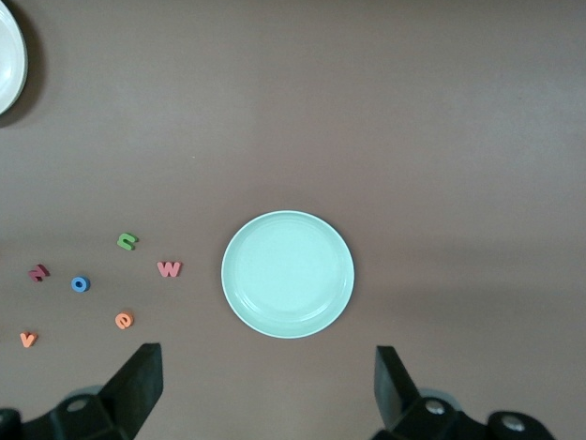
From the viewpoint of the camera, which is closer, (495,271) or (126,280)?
(495,271)

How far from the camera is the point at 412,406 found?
108mm

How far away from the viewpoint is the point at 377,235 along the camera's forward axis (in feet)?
1.788

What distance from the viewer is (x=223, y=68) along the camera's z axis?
0.521m

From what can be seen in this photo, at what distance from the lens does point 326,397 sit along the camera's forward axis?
23.35 inches

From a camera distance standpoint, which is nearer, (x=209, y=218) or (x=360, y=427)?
(x=209, y=218)

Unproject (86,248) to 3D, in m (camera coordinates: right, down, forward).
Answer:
(-0.329, 0.045, 0.578)

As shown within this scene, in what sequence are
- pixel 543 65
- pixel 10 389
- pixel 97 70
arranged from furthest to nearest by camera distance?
pixel 10 389, pixel 97 70, pixel 543 65

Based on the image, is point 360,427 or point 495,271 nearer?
point 495,271

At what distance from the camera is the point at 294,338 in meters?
0.554

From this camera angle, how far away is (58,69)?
0.536 metres

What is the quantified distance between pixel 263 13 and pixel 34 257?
0.522 m

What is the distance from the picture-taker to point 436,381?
0.575 meters

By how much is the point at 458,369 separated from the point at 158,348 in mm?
552

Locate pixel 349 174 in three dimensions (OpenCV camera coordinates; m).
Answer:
(0.083, -0.067, 0.534)

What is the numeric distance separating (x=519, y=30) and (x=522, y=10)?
0.98 inches

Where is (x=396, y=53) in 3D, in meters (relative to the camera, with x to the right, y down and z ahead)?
(0.144, -0.232, 0.504)

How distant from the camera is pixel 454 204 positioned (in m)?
0.531

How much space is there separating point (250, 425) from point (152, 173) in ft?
1.467

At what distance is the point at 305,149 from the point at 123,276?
352mm

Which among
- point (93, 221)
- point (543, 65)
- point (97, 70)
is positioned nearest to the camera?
point (543, 65)

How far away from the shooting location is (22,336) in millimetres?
603

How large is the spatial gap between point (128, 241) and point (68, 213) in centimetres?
10.6
